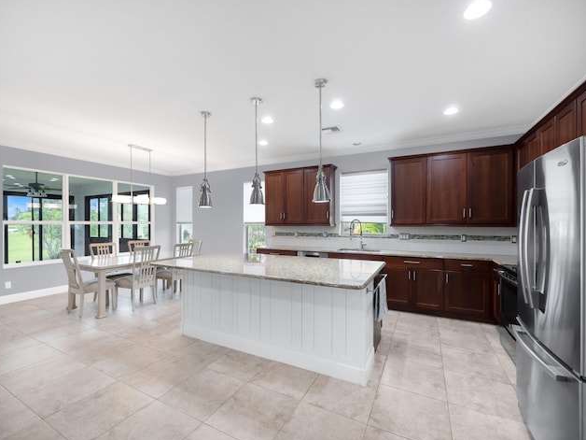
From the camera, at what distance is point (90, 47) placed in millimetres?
2114

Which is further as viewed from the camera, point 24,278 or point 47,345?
point 24,278

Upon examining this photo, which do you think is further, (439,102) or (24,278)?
(24,278)

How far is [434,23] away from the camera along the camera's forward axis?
186 cm

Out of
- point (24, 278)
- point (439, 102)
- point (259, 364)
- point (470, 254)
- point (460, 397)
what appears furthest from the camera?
point (24, 278)

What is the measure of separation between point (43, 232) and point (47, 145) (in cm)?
159

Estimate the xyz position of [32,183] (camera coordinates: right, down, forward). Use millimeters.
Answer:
(-4733, -659, 4871)

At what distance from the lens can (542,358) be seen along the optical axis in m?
1.60

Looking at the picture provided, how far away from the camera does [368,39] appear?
6.64 feet

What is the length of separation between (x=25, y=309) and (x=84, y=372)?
283 centimetres

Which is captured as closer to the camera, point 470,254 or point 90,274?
point 470,254

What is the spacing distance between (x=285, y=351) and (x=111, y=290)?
10.6 ft

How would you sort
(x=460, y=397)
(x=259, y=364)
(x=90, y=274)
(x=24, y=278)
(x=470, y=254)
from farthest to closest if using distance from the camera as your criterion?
(x=90, y=274) → (x=24, y=278) → (x=470, y=254) → (x=259, y=364) → (x=460, y=397)

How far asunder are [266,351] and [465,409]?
170 centimetres

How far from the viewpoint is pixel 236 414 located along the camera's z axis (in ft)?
6.31

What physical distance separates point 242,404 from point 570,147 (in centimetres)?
267

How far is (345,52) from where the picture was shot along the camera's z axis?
7.14 ft

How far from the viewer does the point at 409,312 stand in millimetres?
4039

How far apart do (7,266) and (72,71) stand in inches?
161

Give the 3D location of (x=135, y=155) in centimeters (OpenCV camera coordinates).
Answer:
(-322, -132, 551)

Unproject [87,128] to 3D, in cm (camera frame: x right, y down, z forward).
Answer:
(-301, -134, 393)

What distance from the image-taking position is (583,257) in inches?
53.5

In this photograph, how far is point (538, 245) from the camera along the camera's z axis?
1693 millimetres
